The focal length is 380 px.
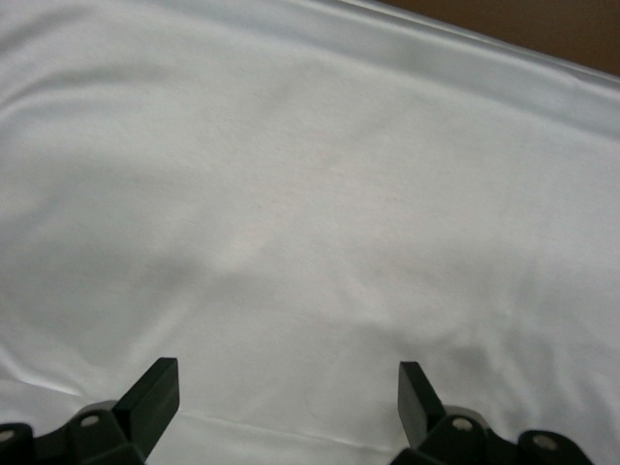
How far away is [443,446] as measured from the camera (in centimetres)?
9.6

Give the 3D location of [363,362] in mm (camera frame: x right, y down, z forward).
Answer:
(42, 105, 311)

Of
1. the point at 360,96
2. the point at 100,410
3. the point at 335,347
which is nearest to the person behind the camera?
the point at 100,410

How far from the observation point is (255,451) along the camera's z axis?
31.9 cm

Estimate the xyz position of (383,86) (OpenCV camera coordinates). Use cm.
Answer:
(5.4, -11.6, 28.8)

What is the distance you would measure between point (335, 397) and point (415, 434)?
7.99 inches

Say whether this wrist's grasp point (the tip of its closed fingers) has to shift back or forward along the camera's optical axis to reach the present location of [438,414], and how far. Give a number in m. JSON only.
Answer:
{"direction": "back", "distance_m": 0.050}

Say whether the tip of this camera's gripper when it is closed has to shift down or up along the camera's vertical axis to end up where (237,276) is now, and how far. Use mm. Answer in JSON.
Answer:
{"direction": "up", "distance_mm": 30}

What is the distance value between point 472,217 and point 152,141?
25.9 cm

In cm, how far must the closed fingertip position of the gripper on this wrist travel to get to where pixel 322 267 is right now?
14.5

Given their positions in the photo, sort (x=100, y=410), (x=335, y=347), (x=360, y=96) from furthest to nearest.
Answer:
(x=335, y=347) > (x=360, y=96) > (x=100, y=410)

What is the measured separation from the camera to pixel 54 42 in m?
0.281

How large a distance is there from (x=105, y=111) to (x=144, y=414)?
0.251 meters

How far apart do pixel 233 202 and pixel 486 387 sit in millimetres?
261

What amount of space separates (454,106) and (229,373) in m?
0.281

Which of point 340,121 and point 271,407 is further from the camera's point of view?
point 271,407

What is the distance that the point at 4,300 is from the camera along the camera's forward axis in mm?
302

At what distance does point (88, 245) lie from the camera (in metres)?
0.299

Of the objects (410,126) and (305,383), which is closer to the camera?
(410,126)

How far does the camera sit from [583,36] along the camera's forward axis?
285mm

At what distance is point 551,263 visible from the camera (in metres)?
0.304

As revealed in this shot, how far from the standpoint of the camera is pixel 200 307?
0.305m

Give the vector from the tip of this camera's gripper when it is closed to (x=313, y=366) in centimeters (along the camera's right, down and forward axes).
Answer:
(1.1, 4.6, 14.7)

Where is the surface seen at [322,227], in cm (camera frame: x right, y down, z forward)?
(0.7, -0.8, 30.0)

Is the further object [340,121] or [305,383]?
[305,383]

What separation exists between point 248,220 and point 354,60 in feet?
0.484

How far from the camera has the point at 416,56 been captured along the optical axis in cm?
28.6
